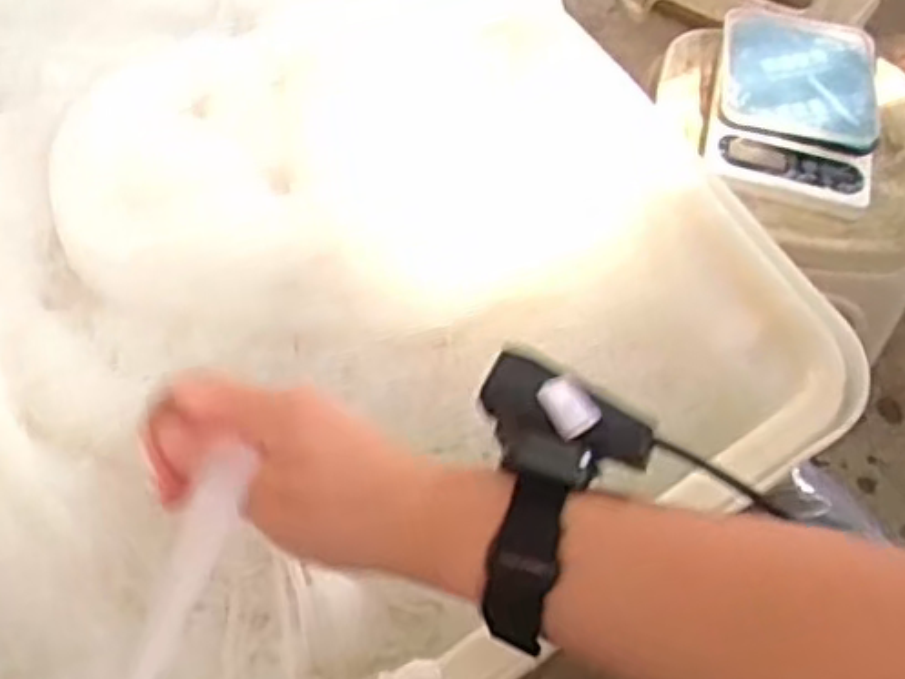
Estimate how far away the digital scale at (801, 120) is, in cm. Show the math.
Edges: (813, 20), (783, 193)
Physical size: about 14.4 cm
Apparent size = sqrt((813 - 783)^2 + (193 - 20)^2) = 176 px
Focal length: about 1050 px
Distance from the camera = focal length * physical size / apparent size = 1050 * 14.4 / 176 = 85.9 cm
